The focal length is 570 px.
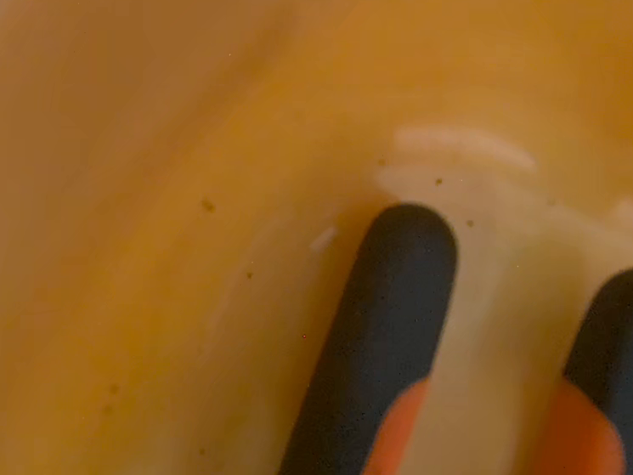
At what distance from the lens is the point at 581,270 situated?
9.5cm

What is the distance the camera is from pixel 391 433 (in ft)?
0.257

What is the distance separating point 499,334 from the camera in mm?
93

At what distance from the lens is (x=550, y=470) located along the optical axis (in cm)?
8.6

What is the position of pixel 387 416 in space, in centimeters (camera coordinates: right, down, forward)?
(1.0, 2.3, 7.8)

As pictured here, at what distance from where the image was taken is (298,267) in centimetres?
9.0

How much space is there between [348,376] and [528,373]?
3.5 centimetres

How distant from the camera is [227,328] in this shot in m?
0.089

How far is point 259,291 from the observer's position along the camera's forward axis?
3.51 inches

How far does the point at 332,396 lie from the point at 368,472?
0.037ft

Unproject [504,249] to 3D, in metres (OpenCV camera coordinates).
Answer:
(0.030, 0.002, 0.093)

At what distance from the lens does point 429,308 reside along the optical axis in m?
0.079

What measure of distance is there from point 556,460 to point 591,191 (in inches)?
1.57

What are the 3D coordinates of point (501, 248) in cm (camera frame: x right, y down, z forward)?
(2.9, 0.2, 9.3)

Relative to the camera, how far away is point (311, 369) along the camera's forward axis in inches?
3.54
